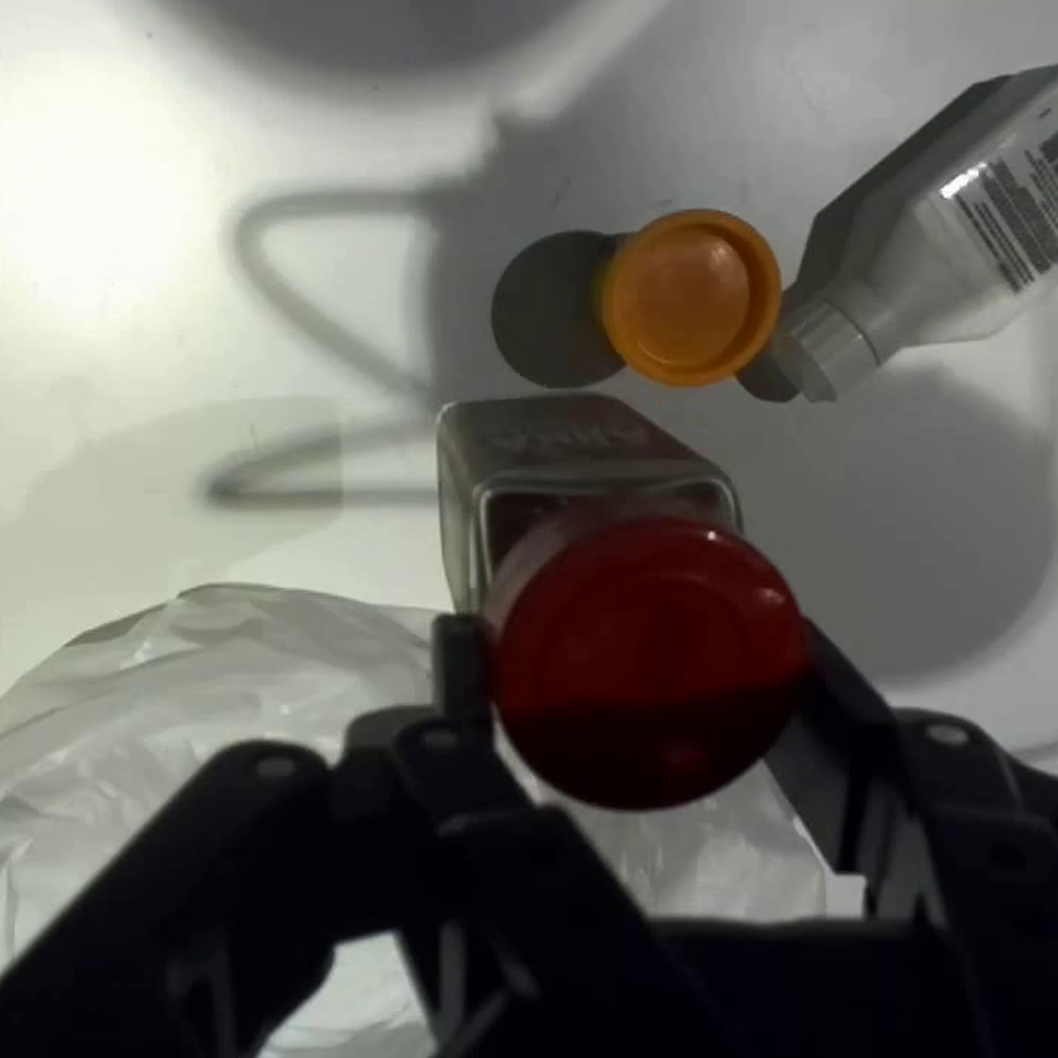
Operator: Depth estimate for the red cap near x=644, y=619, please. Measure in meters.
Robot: 0.150 m
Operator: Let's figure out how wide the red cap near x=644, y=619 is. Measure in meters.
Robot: 0.042 m
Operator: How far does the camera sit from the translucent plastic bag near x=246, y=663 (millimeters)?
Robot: 334 mm
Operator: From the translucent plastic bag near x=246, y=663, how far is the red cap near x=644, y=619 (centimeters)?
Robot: 20.5 cm
